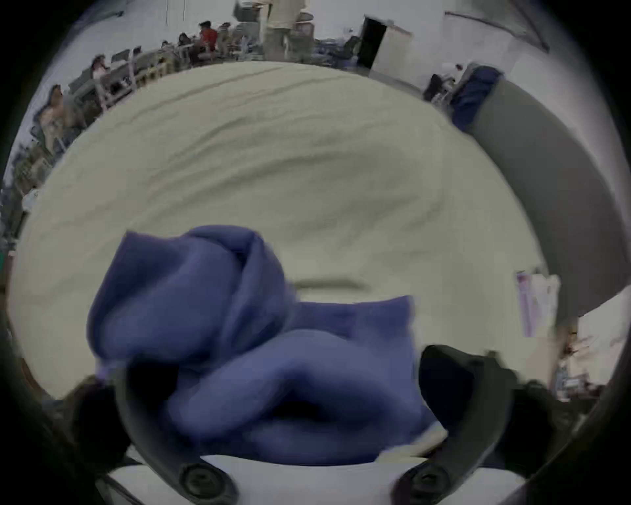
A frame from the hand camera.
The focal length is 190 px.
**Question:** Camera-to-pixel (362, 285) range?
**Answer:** 17.1 centimeters

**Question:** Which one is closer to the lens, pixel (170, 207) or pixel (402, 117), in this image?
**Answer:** Pixel (170, 207)

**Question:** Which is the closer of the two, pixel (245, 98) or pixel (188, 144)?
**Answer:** Pixel (188, 144)

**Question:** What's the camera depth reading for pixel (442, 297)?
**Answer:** 18.5 centimeters

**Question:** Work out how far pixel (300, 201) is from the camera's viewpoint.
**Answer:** 19.8 centimeters

